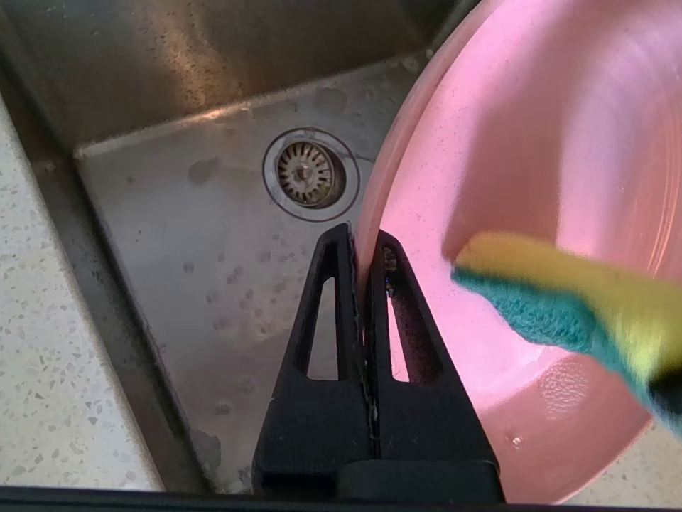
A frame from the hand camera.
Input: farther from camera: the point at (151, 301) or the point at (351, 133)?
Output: The point at (351, 133) sits farther back.
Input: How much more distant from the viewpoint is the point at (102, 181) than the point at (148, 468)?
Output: 21.8 centimetres more distance.
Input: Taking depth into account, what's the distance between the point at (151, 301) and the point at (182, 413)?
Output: Approximately 11.5 centimetres.
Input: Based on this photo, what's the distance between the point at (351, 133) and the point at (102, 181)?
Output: About 29.1 centimetres.
